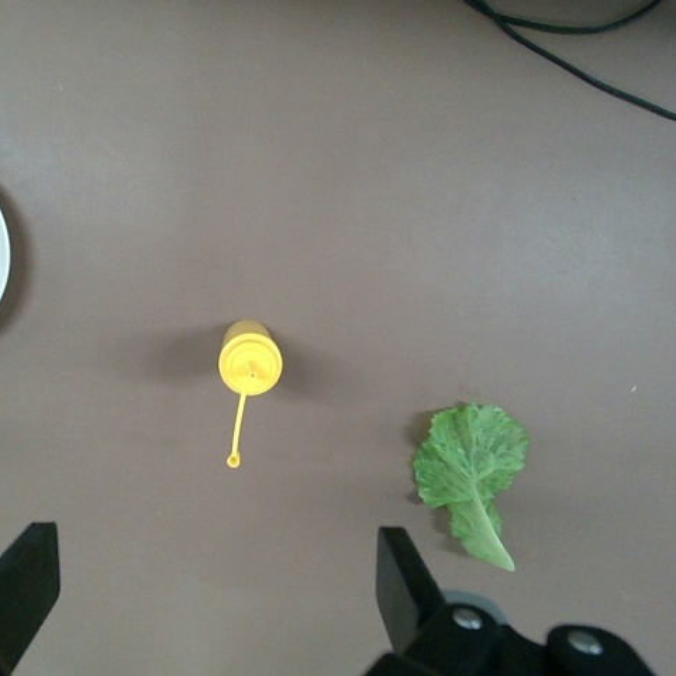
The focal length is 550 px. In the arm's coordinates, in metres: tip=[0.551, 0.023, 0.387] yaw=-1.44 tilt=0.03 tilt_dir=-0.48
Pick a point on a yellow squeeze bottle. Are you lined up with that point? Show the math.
Yellow squeeze bottle: pixel (248, 357)
Spot straight below the gripper: (235, 390)
Error right in the picture ≈ 0.009 m
Error up in the picture ≈ 0.026 m
Picture right, in the arm's axes = (cos(yaw), sin(yaw)) = (cos(-1.44), sin(-1.44)) = (0.130, -0.991)
Picture up, in the arm's axes = (-sin(yaw), cos(yaw)) = (0.991, 0.130)
Move = error right × picture right + error up × picture up = 0.009 × (0.130, -0.991) + 0.026 × (0.991, 0.130) = (0.027, -0.006) m
New position = tip + move = (0.551, 0.023) + (0.027, -0.006) = (0.578, 0.017) m
Length of the move = √(0.027² + (-0.006)²) = 0.028 m
Lined up (within 0.02 m)? 0.028 ≥ 0.02, so no
